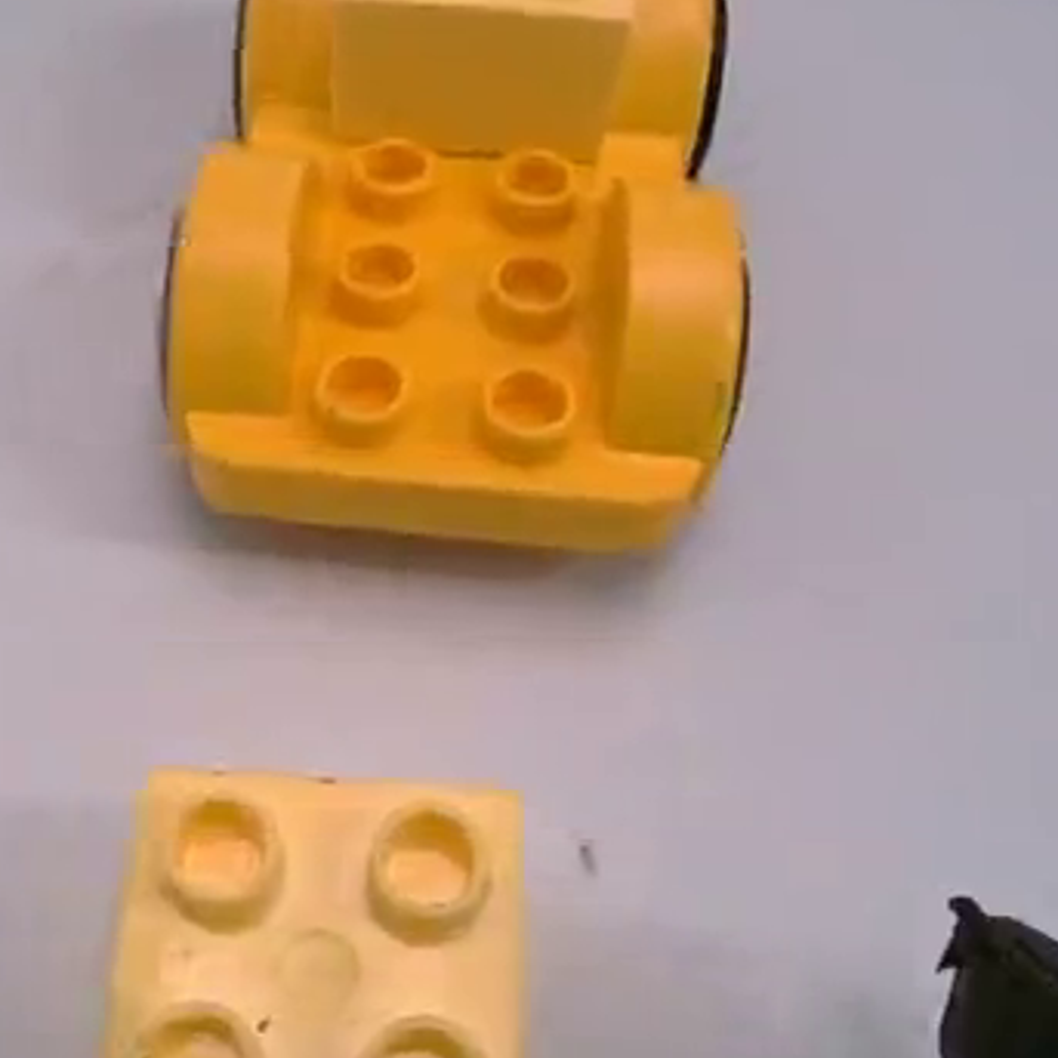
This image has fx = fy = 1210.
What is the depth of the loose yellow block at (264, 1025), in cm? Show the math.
True size ~ 3.1 cm
Opposite edges: (106, 1025), (525, 1025)
Size in pixels = 525 - 106 = 419 px
Distance from the camera = focal length * true size / size in pixels = 1210 * 3.1 / 419 = 9.0 cm
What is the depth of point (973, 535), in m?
0.140
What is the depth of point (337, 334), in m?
0.125
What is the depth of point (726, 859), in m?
0.119
